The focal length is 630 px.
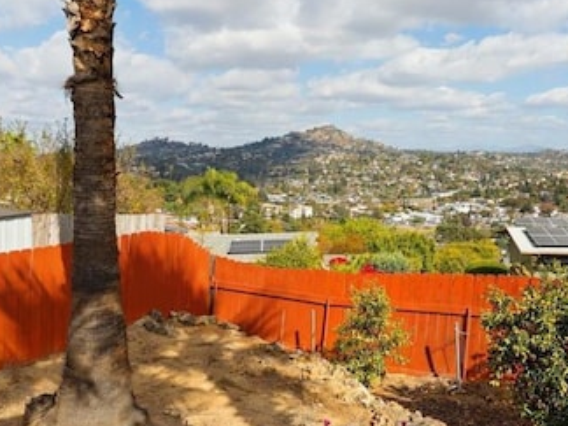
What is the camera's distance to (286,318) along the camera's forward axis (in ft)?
41.8

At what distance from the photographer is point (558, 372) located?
611cm

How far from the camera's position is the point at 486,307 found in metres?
10.8

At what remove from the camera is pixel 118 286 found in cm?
655

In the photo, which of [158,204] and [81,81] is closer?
[81,81]

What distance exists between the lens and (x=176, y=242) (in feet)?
43.8

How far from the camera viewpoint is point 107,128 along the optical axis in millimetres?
6374

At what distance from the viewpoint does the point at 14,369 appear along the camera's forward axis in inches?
348

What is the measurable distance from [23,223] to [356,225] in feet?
122

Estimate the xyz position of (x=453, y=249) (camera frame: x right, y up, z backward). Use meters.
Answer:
(11.19, -2.44, -40.51)

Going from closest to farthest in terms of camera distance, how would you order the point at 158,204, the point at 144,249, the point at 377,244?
the point at 144,249 < the point at 158,204 < the point at 377,244

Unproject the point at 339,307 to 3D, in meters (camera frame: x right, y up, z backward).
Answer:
(1.08, -1.80, -12.04)

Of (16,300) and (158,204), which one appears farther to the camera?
(158,204)

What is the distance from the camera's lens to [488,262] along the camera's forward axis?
115ft

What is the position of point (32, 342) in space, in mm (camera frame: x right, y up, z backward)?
(-3442, -1776, -9305)

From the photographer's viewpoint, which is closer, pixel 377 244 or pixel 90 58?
pixel 90 58

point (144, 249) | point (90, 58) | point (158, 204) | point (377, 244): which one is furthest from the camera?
point (377, 244)

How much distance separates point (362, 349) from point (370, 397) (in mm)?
1556

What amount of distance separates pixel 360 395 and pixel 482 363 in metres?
3.16

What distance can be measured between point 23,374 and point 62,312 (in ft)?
4.60

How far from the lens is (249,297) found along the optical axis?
44.3ft

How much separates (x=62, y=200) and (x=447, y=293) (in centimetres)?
1188

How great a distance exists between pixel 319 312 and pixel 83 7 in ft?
25.3
